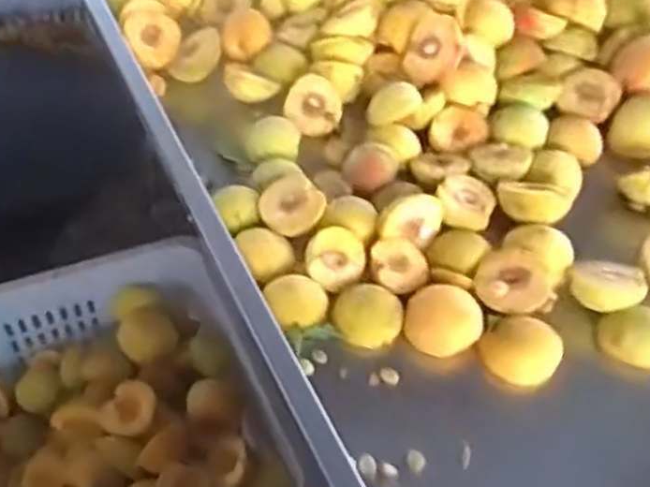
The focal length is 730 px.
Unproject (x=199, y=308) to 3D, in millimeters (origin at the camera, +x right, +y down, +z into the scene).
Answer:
(-165, 85, 935)

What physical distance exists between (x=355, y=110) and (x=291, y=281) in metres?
0.277

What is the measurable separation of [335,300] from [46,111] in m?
0.560

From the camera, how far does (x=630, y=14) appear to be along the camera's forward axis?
3.106ft

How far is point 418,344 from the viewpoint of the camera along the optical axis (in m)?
0.657

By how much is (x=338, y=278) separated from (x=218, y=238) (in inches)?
4.48

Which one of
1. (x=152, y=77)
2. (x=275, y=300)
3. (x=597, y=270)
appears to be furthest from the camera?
(x=152, y=77)

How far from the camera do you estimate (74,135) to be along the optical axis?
99.7cm

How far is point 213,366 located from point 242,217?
19.5 cm

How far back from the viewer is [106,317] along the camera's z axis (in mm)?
881

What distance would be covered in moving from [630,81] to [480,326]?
0.368m

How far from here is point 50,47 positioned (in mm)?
1141

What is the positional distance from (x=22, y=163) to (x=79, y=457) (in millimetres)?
462

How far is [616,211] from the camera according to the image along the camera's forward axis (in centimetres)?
86.5

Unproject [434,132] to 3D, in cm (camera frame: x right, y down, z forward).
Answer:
(10.7, -11.2, 82.3)

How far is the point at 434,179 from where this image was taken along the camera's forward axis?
763 millimetres

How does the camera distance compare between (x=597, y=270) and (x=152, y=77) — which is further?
(x=152, y=77)

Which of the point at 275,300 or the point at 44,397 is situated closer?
the point at 275,300

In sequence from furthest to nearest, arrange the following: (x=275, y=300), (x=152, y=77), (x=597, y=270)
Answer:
(x=152, y=77)
(x=597, y=270)
(x=275, y=300)

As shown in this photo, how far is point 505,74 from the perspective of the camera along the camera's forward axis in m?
0.886

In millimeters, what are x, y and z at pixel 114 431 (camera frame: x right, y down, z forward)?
(-224, 199, 737)

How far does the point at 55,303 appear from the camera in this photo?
2.768 feet
